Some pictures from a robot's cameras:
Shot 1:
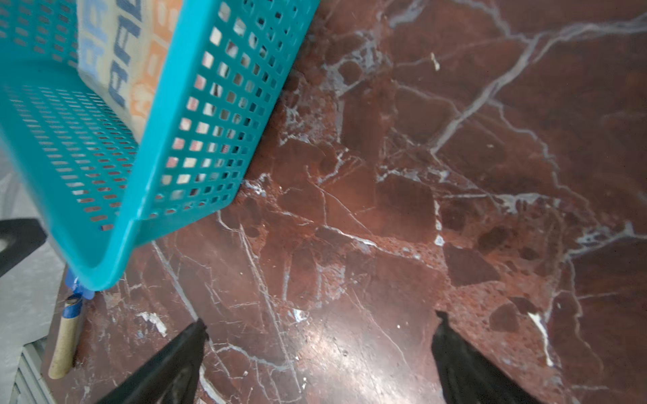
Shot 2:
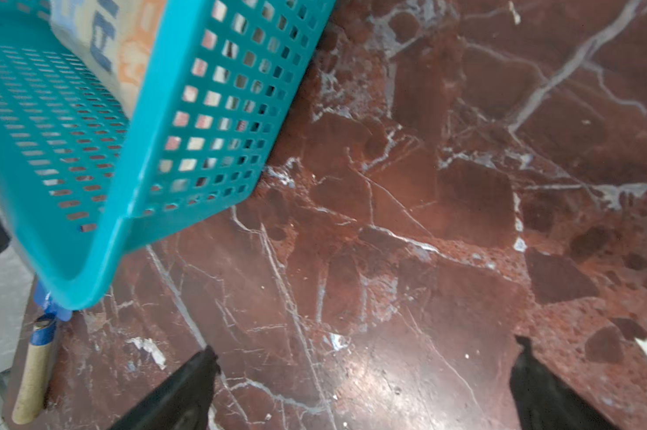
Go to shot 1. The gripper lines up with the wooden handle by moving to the left.
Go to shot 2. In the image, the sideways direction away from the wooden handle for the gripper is right.
